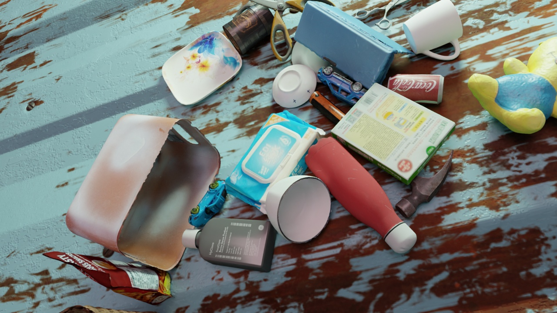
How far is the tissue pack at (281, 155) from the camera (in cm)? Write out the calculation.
Edges: (302, 120), (246, 203)
Real size ≈ 19.4 cm
Size in the image = √((302 - 246)² + (203 - 120)²) = 100 px
Focal length ≈ 400 px
Depth = focal length · real size / size in the image = 400 · 19.4 / 100 = 77.6 cm
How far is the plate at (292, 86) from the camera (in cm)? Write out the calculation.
Edges: (272, 86), (316, 86)
Real size ≈ 9.4 cm
Size in the image = 316 - 272 = 44 px
Depth = focal length · real size / size in the image = 400 · 9.4 / 44 = 85.5 cm
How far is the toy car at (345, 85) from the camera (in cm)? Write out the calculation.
Edges: (317, 71), (361, 97)
Real size ≈ 10.1 cm
Size in the image = √((361 - 317)² + (97 - 71)²) = 51 px
Depth = focal length · real size / size in the image = 400 · 10.1 / 51 = 79.2 cm
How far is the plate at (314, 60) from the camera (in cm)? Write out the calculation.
Edges: (296, 41), (332, 65)
Real size ≈ 9.6 cm
Size in the image = √((332 - 296)² + (65 - 41)²) = 43 px
Depth = focal length · real size / size in the image = 400 · 9.6 / 43 = 89.3 cm
